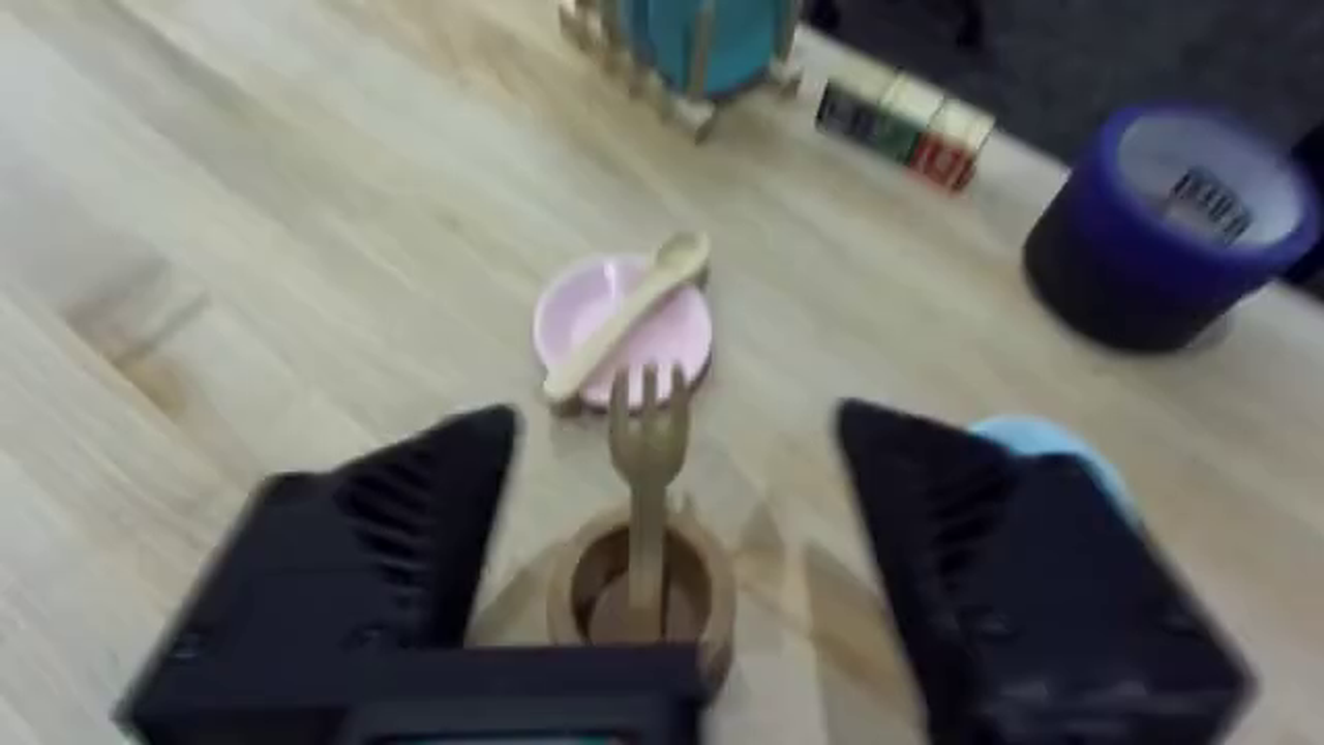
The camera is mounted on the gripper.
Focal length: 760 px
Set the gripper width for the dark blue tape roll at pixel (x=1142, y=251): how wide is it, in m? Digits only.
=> 0.089
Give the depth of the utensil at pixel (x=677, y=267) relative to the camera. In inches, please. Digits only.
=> 14.1
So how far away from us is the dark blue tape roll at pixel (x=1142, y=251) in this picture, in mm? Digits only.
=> 321
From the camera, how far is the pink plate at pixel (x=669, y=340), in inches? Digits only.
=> 13.4
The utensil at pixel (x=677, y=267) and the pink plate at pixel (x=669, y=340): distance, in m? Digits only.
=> 0.039
